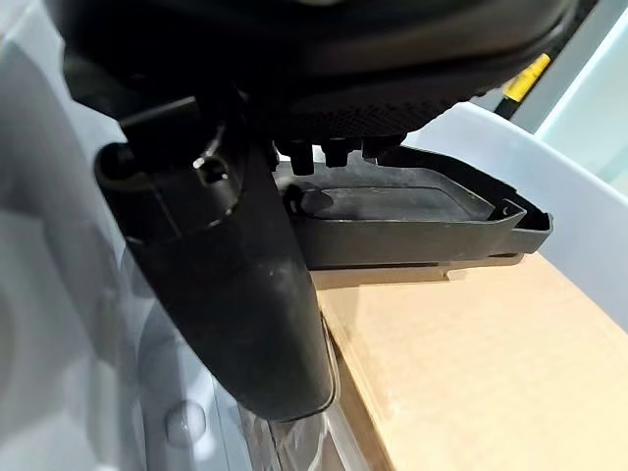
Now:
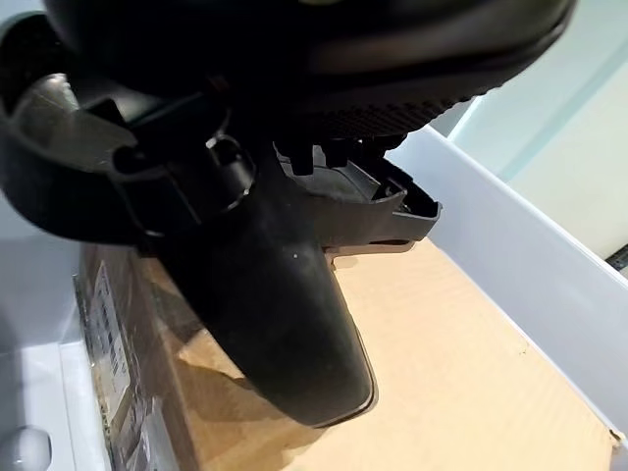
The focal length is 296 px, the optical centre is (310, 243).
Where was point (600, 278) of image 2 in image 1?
out of view
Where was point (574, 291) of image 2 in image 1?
out of view
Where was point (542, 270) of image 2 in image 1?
out of view
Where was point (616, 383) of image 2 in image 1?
out of view
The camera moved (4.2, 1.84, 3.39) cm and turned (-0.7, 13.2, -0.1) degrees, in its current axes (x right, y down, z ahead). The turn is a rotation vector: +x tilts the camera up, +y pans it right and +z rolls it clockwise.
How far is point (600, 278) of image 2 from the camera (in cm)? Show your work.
Same point in image 1: out of view, so can't triangulate
Depth by eye ≈ 20.5 cm
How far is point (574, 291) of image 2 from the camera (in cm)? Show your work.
Same point in image 1: out of view, so can't triangulate
Depth by eye ≈ 21.1 cm
